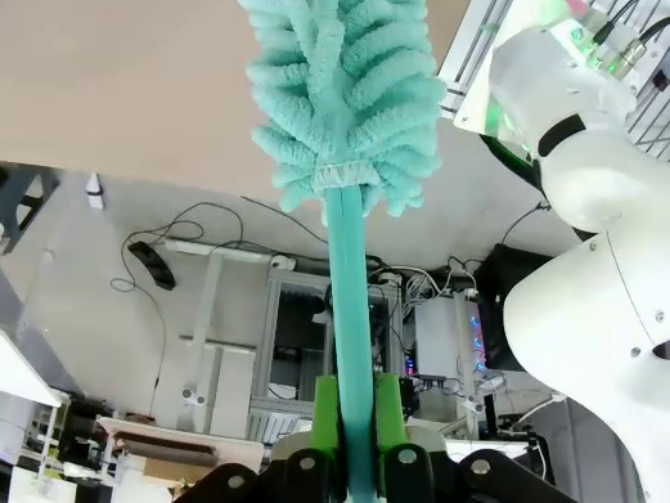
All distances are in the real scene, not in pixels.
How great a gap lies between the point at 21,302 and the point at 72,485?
243.8cm

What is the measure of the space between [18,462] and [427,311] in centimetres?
447.2

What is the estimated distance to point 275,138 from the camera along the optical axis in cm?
12.4

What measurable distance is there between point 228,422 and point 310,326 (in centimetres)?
207.2

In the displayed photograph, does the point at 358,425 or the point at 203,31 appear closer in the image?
the point at 358,425

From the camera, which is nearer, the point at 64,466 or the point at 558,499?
the point at 558,499

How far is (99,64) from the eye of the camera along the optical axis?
1.360 feet

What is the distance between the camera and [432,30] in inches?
15.38

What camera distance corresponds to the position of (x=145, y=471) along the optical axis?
1715 millimetres

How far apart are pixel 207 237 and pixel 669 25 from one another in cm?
188.4

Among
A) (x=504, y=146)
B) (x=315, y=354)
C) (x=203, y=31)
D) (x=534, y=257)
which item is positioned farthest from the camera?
(x=315, y=354)

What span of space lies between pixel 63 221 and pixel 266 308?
0.892 metres

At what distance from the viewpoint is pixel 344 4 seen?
0.391ft

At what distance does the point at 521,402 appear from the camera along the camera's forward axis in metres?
3.393

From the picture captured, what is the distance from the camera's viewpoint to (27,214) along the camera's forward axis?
1643 millimetres

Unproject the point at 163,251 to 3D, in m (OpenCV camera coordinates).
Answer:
(-0.811, -0.004, 2.119)

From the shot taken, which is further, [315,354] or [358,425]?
[315,354]

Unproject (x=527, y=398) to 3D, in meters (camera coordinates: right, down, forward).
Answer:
(1.521, 1.140, 3.335)

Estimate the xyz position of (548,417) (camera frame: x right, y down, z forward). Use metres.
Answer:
(1.828, 1.399, 3.527)

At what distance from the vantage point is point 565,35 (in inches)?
18.71

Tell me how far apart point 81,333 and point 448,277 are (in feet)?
8.087

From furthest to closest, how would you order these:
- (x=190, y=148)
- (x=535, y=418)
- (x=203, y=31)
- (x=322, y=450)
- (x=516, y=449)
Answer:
(x=535, y=418), (x=516, y=449), (x=190, y=148), (x=203, y=31), (x=322, y=450)

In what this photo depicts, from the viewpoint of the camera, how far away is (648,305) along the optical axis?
11.91 inches
